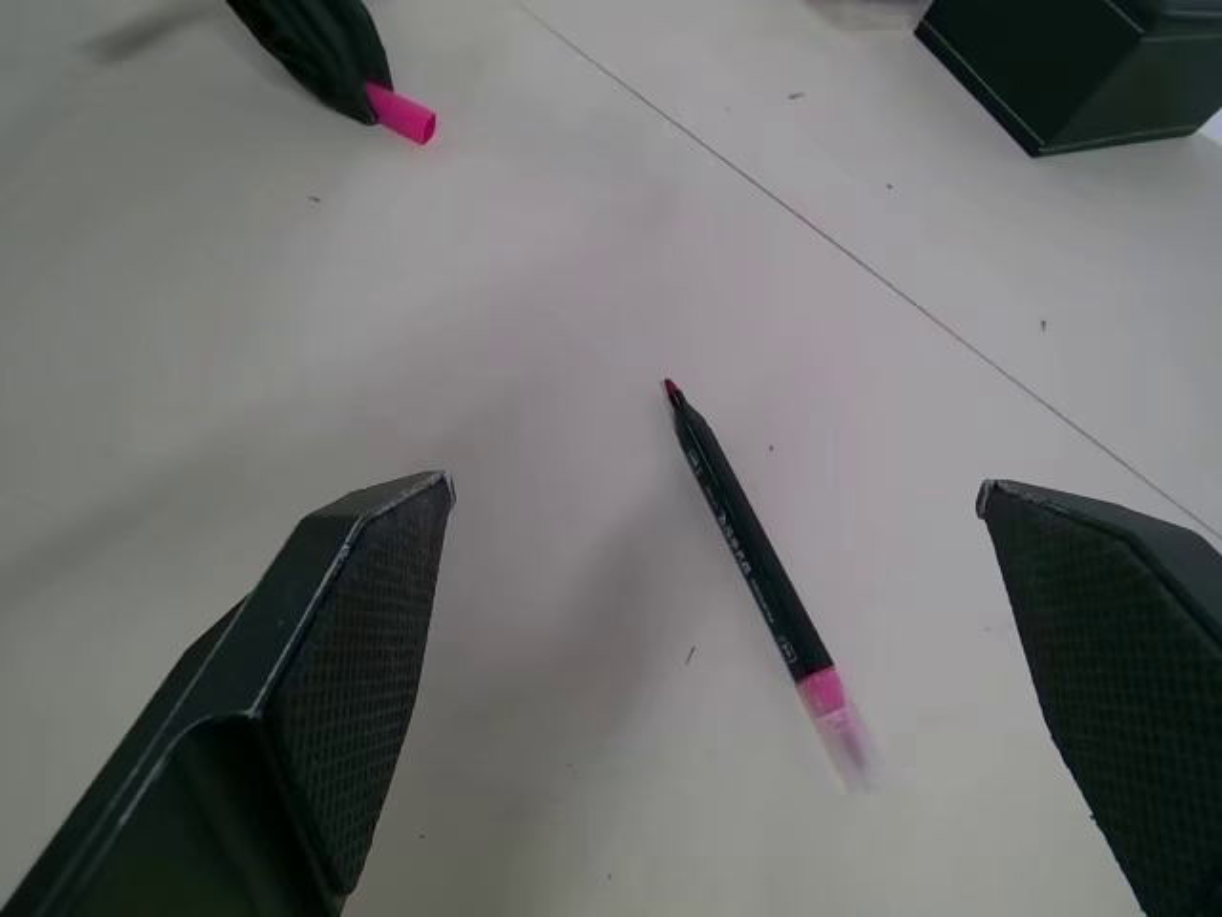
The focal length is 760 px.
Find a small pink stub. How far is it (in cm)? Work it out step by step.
Pixel: (400, 113)
Edge pixels: (370, 99), (435, 131)
Span in the image = √((435 − 370)² + (131 − 99)²) = 72 px
Real span ≈ 2.5 cm
Distance from the camera = focal length × real span ÷ span in the image = 760 × 2.5 ÷ 72 = 26.4 cm
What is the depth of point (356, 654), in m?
0.07
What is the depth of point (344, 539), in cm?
7.2
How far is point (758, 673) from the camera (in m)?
0.21
